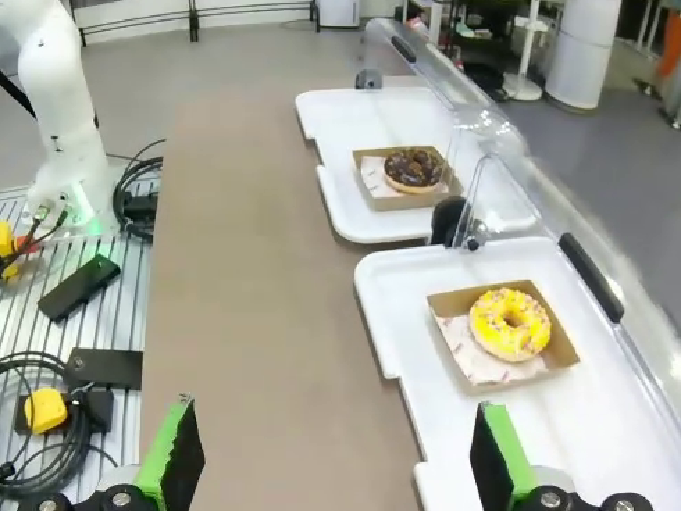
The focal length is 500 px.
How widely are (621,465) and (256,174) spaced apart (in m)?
0.660

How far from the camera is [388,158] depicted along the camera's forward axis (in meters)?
0.789

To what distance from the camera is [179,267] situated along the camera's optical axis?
63.5 cm

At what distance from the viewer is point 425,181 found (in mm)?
750

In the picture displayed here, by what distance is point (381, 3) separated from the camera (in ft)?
13.763

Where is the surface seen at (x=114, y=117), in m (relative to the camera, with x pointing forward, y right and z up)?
(2.722, -1.334, 0.835)

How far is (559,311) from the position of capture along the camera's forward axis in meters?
0.587

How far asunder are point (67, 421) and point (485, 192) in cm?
62.4

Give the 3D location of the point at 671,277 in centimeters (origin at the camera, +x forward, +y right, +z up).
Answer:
(201.2, 156.1, -8.9)

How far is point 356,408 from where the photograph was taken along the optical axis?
0.497 m

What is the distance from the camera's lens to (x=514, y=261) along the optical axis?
649 mm

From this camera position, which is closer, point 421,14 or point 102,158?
point 102,158

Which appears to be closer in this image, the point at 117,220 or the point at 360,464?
the point at 360,464

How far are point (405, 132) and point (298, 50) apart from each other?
2967 mm

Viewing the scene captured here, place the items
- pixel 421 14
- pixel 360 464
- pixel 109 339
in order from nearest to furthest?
pixel 360 464 < pixel 109 339 < pixel 421 14

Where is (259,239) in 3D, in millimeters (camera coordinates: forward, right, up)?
(681, -110, 22)

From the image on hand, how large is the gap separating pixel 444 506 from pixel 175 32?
4.349 metres

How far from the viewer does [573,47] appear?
113.93 inches

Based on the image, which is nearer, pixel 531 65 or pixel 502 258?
pixel 502 258

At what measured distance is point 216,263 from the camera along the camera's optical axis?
644 millimetres

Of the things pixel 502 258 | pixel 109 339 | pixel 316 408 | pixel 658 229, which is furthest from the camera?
pixel 658 229

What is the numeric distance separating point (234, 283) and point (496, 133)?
0.367 meters

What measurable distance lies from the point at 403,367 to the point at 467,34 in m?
2.881
